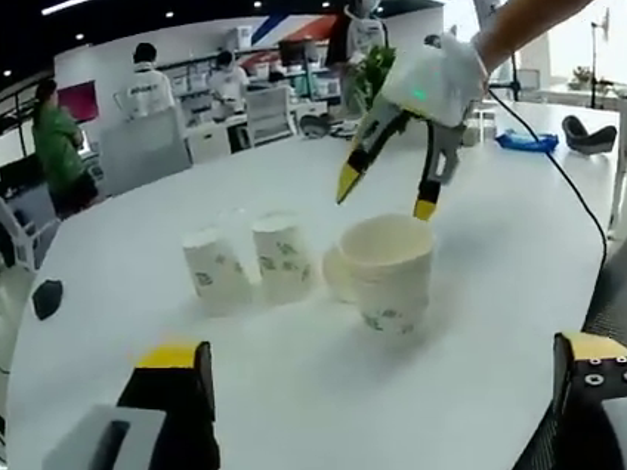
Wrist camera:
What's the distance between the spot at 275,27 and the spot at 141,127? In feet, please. 16.8 ft
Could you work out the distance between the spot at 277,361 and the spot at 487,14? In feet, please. 7.7 ft
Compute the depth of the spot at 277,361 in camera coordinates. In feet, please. 0.9 ft
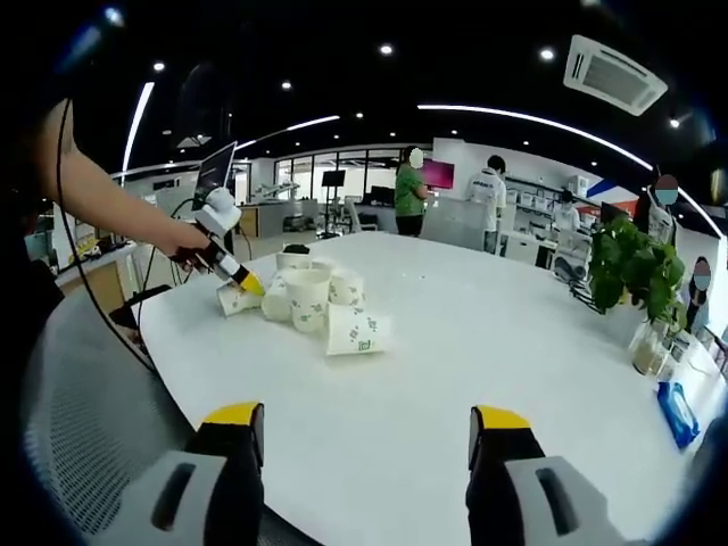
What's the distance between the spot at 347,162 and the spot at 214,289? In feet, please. 16.8 ft
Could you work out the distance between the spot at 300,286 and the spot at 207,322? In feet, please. 0.7 ft
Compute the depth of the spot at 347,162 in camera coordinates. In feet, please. 15.6 ft
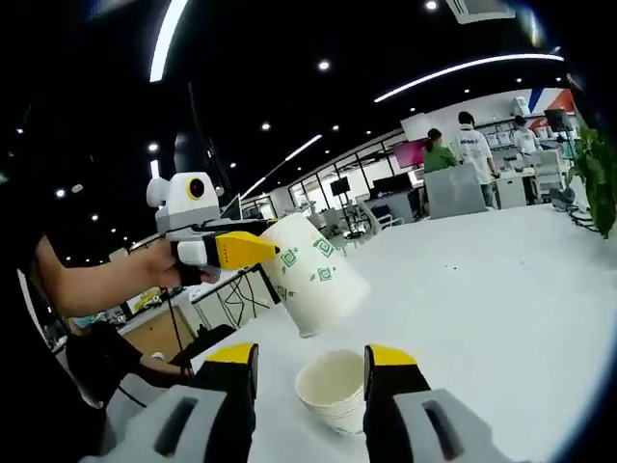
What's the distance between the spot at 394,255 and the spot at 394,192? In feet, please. 13.3 ft
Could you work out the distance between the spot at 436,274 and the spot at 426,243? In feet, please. 0.9 ft
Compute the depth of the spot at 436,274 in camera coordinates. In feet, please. 1.5 ft
